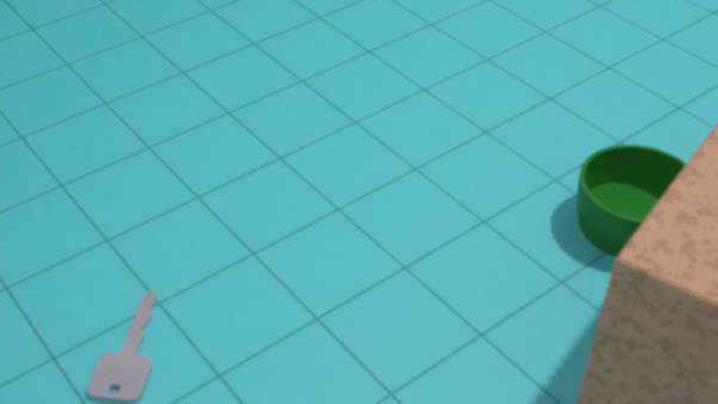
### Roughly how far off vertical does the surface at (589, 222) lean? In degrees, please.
8

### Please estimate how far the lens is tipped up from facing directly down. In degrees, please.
48

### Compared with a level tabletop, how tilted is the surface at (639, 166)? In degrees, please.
85

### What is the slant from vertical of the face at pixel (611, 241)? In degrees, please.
9

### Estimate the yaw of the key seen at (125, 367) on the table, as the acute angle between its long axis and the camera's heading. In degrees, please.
6

